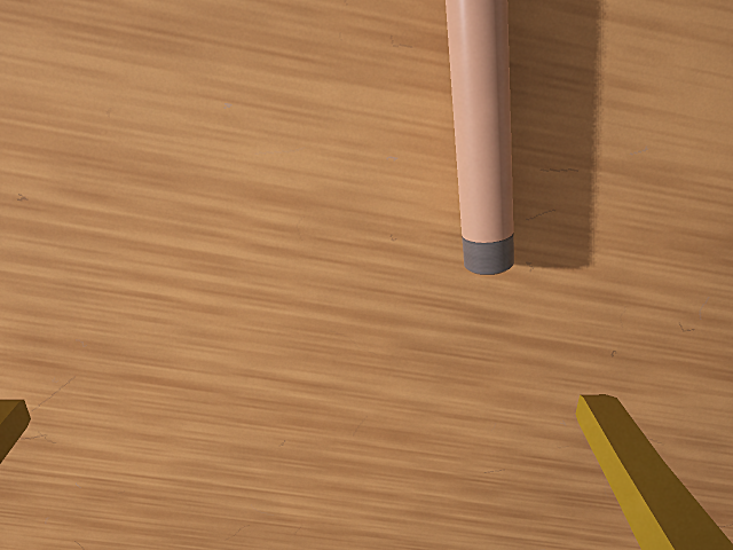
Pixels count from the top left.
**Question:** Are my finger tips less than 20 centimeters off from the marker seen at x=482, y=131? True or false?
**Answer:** True.

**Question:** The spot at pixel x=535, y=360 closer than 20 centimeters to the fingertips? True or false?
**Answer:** True.

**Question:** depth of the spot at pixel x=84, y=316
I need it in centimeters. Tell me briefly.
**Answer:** Roughly 22.0 centimeters from the viewpoint.

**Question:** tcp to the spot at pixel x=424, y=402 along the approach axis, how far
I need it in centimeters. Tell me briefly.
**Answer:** 10.2 centimeters in the pointing direction.

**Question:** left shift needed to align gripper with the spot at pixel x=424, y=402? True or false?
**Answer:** False.

